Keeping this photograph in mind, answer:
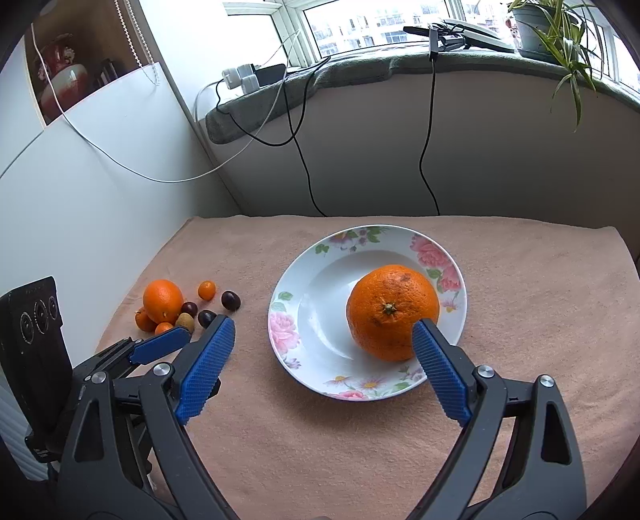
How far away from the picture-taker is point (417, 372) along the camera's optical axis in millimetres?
152

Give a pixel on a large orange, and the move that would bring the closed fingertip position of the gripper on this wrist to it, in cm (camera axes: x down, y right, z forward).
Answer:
[391, 312], offset (0.5, 4.7, 3.2)

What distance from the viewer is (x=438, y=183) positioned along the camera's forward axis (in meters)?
0.382

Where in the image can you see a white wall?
[80,201]

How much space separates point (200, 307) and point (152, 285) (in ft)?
0.267

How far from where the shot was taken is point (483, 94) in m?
0.245

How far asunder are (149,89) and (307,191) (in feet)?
1.481

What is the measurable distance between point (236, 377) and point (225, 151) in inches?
19.36

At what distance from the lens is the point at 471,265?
224 millimetres

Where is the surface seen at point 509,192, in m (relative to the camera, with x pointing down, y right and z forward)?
(-0.106, 0.332, 0.331)

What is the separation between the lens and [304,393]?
0.628 feet

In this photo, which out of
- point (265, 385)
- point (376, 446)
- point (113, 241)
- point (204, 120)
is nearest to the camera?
point (376, 446)

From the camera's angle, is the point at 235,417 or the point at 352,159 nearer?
the point at 235,417

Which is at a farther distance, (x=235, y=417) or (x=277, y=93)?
(x=277, y=93)

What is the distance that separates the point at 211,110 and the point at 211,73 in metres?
0.172

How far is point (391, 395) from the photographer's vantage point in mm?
143

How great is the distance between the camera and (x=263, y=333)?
25.2 centimetres

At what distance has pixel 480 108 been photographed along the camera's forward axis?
0.263 metres

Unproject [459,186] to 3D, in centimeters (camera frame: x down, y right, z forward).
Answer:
(-11.5, 24.0, 36.9)
